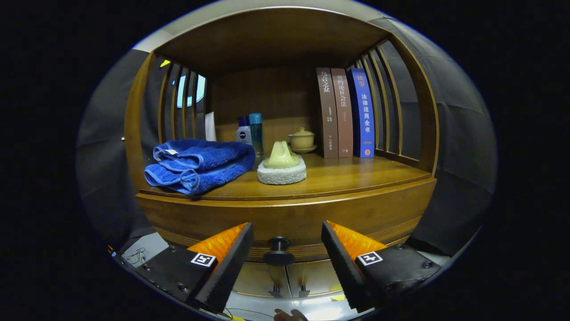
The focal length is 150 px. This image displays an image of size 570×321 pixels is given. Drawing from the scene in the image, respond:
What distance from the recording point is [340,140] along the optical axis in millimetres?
326

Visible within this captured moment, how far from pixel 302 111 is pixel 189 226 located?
0.476m

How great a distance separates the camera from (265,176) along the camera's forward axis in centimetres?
19.4

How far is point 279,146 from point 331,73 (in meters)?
0.262

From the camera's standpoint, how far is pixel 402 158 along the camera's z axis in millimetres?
240

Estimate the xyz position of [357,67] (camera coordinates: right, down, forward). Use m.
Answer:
(0.223, -0.361, 0.316)

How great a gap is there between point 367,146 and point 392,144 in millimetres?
69

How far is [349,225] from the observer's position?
0.147 meters

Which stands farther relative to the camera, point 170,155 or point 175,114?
point 175,114

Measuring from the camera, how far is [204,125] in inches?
15.86

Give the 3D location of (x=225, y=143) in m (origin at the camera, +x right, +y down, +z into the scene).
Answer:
(-0.123, -0.053, 0.269)

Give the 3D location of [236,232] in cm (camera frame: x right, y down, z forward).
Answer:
(-4.7, 6.9, 11.5)

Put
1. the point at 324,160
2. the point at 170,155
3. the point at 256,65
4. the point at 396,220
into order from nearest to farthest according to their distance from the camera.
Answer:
the point at 396,220, the point at 170,155, the point at 324,160, the point at 256,65

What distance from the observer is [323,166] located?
0.269 metres

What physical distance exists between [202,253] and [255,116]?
15.19 inches

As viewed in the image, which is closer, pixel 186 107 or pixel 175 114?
pixel 175 114

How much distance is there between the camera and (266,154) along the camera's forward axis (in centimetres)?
43.1

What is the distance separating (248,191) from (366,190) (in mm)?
146

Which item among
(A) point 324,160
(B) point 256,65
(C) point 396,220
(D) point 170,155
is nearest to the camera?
(C) point 396,220

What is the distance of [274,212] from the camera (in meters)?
0.144

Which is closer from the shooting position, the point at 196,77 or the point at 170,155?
the point at 170,155

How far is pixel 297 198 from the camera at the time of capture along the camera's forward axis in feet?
0.519

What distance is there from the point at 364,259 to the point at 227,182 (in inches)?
8.07
